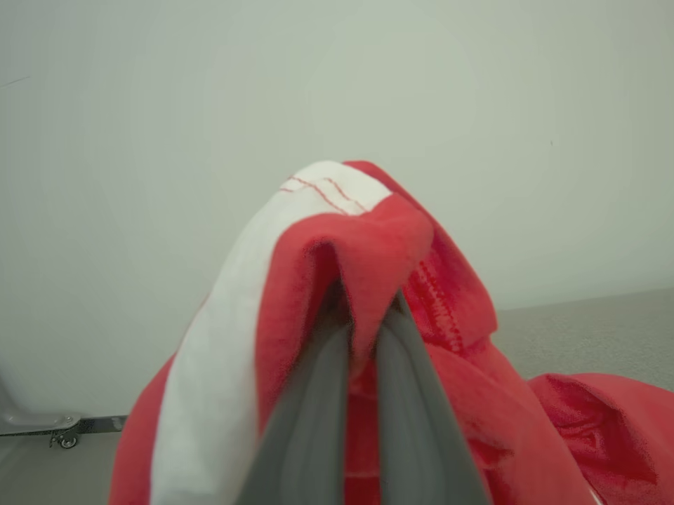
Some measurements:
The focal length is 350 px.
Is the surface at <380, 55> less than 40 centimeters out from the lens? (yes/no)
no

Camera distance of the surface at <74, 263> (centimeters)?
about 81.4 centimeters

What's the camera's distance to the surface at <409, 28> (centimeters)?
about 61.9 centimeters

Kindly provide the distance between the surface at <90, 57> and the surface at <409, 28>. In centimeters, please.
about 58.2 centimeters

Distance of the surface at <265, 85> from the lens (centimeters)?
about 66.5 centimeters

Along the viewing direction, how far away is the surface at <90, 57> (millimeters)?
about 668 millimeters

